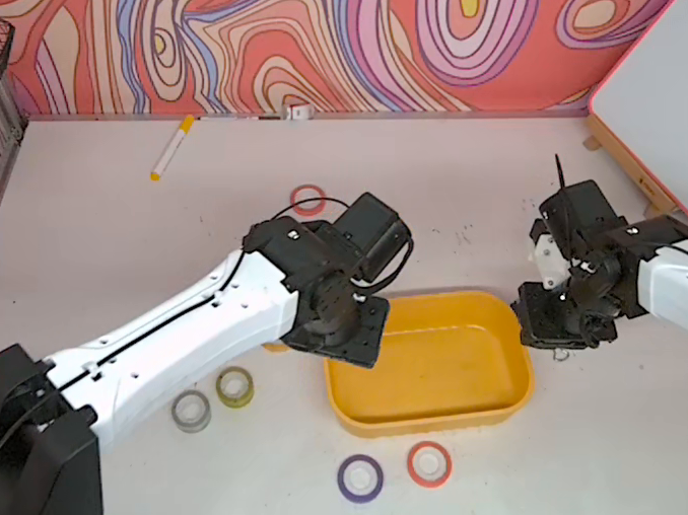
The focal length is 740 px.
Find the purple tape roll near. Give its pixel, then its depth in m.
(359, 479), 0.857 m
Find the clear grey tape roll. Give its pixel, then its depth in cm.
(190, 409), 90.7 cm
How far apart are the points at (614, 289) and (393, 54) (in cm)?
62.2
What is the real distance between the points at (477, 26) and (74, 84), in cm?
65.2
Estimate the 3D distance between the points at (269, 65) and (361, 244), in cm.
61.2
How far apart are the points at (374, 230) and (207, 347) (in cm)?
19.9
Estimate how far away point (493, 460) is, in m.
0.874
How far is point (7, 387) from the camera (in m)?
0.451
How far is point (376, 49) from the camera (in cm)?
117.0
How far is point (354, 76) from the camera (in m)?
1.212
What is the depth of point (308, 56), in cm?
118.0
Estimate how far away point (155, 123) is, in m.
1.251
